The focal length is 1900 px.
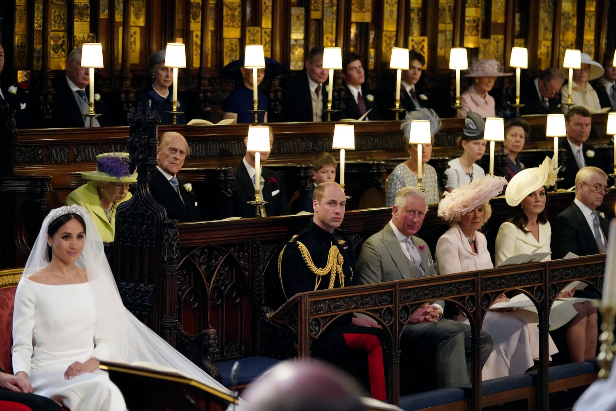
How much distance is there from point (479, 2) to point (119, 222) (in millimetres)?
13782

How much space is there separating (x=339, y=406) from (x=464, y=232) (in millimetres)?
8549

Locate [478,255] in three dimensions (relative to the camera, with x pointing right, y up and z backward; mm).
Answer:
(1017, -297, -11289)

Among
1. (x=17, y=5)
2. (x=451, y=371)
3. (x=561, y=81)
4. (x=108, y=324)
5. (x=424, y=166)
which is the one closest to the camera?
(x=108, y=324)

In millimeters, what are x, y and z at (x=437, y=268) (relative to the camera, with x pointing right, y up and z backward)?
(774, -379, -11312)

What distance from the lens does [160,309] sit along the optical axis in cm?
928

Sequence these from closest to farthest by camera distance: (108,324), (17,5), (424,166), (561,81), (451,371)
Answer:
(108,324) → (451,371) → (424,166) → (17,5) → (561,81)

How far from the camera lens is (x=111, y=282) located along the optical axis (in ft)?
28.2

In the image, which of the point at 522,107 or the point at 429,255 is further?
the point at 522,107

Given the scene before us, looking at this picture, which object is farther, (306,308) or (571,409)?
(571,409)

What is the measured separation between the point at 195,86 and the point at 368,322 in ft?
29.1

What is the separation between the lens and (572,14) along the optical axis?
24453 mm

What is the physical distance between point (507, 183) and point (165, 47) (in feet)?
21.9

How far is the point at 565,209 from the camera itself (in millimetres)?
12742

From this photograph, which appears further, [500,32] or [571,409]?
[500,32]

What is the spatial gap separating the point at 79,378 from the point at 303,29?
12.3 meters

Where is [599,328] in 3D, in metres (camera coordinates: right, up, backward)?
(1.92, -0.81, -12.45)

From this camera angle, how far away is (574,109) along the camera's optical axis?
1698 centimetres

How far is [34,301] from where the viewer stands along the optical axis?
8.06m

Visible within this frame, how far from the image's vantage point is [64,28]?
56.4ft

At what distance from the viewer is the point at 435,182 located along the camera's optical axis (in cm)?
1398

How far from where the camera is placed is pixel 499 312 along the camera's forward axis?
36.8 ft

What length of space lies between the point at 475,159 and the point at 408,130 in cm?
68
